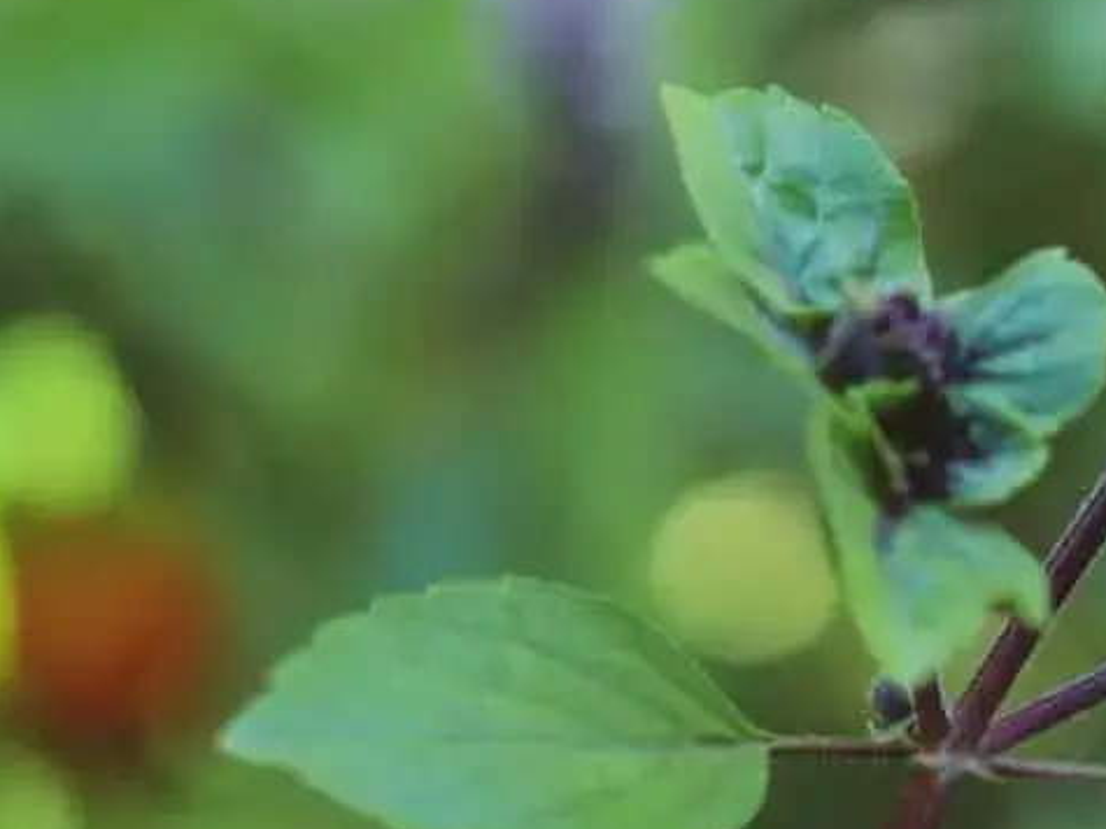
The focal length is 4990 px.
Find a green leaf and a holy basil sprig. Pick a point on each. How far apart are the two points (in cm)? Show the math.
Green leaf: pixel (511, 725), depth ≈ 40.4 cm
Holy basil sprig: pixel (1032, 348), depth ≈ 40.4 cm
Difference in the image plane ≈ 5.2 cm
Depth difference = 40.4 - 40.4 = 0.0 cm
Total distance = sqrt(difference in the image plane^2 + depth difference^2) = sqrt(5.2^2 + 0.0^2) = 5.2 cm
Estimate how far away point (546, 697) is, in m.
0.407
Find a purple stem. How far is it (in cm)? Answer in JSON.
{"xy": [997, 690], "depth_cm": 41.6}
